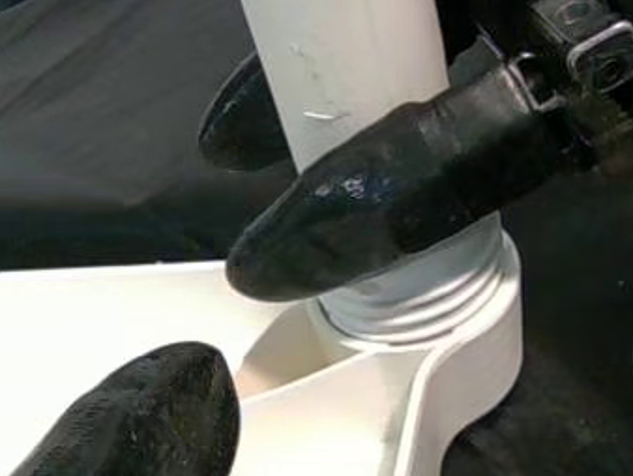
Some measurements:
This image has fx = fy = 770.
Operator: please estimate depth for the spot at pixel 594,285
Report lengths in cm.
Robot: 23.6 centimetres.
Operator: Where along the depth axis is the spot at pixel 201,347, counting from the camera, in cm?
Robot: 9.8 centimetres.
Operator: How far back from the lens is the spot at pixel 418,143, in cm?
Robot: 13.8 centimetres.
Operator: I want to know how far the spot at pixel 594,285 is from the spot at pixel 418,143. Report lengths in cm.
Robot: 12.4 centimetres.
